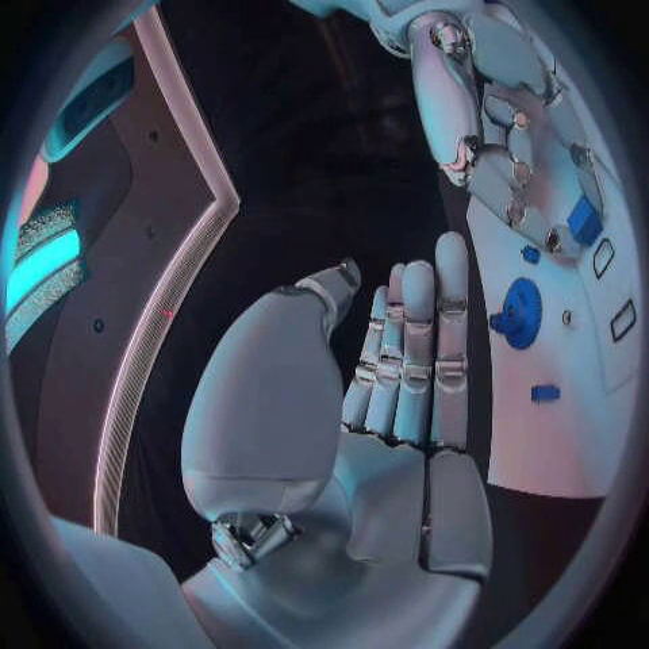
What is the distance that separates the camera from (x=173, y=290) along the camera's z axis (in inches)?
38.06

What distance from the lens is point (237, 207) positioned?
5.233 ft

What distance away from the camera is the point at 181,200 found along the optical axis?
3.327ft

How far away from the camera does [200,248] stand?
1.203m

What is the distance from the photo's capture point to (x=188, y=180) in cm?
102.9

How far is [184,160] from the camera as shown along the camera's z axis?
0.931 metres

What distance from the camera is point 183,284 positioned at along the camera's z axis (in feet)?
3.416

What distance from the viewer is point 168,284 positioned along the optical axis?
93.3 cm
